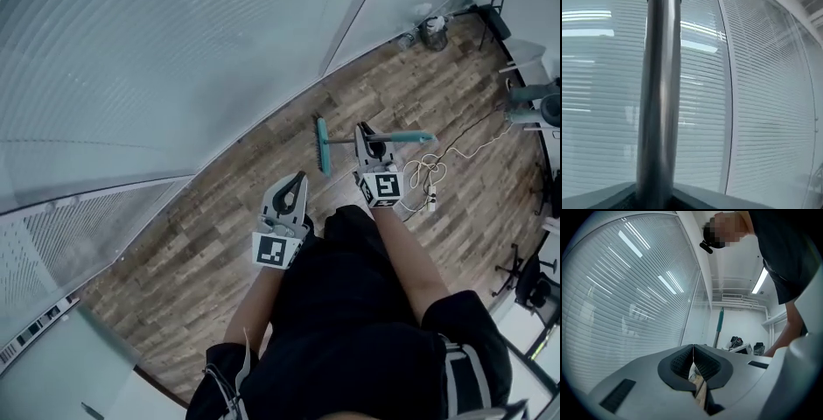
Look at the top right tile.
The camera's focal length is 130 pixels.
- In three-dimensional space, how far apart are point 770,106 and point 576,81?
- 898 mm
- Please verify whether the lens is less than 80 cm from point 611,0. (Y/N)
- Y
